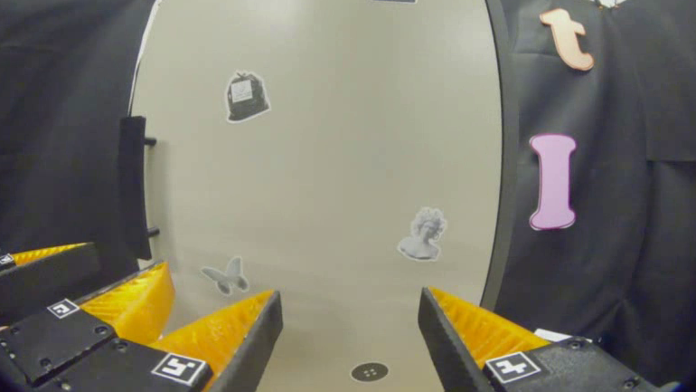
### Report the point-to-point distance between the black-and-white square marker located at x=178, y=368 and the spot at x=233, y=170.
A) 9.8 cm
B) 36.5 cm
C) 18.9 cm
C

### distance from camera to the black-and-white square marker located at x=178, y=368?
A) 29.0 cm
B) 6.3 cm
C) 17.4 cm
D) 10.5 cm
B

### What's the distance to the spot at x=200, y=354 from the camera position?
A) 8.2 cm
B) 17.8 cm
A

### depth from camera for the spot at x=581, y=223
A) 31.1 cm
B) 14.5 cm
C) 66.3 cm
D) 6.8 cm
C

### How far apart, point to point, are the spot at x=200, y=354 and the spot at x=286, y=66?
A) 40.9 cm
B) 12.8 cm
C) 22.9 cm
C

### Let me know the depth of the spot at x=525, y=129.
A) 98.8 cm
B) 70.5 cm
B

### Calculate the distance from the spot at x=544, y=91 to the spot at x=525, y=129.
A) 16.0 cm
B) 7.3 cm
A

### What's the camera-distance offset of the spot at x=544, y=91 beyond the spot at x=233, y=170?
A) 45.1 cm
B) 30.5 cm
A

